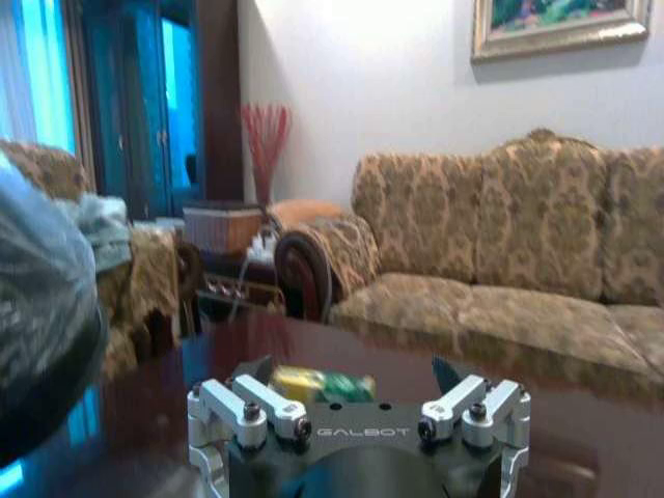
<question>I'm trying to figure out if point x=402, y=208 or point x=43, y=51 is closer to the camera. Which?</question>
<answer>Point x=402, y=208</answer>
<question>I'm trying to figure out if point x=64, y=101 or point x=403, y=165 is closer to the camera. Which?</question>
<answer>Point x=403, y=165</answer>
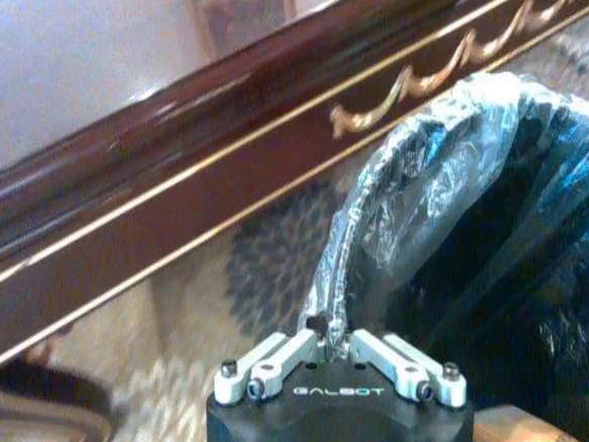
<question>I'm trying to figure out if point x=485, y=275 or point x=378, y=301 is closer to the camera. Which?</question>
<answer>Point x=378, y=301</answer>
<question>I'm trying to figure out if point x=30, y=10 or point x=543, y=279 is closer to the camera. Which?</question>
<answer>Point x=543, y=279</answer>
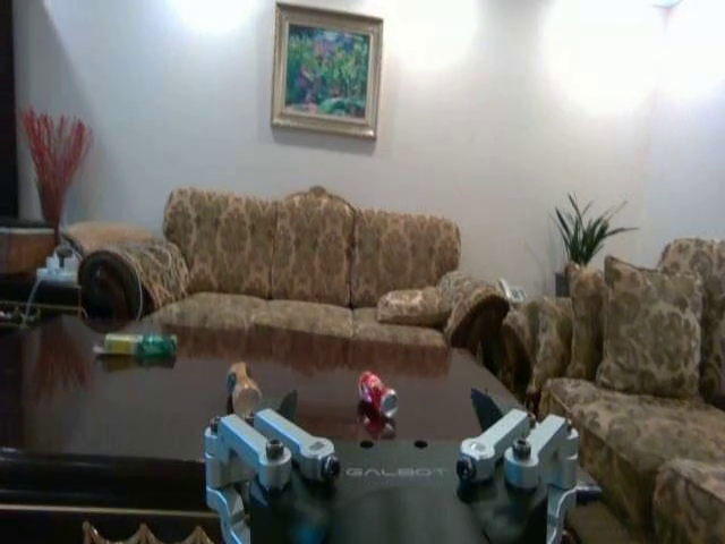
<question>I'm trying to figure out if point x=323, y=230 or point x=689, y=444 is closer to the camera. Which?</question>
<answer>Point x=689, y=444</answer>
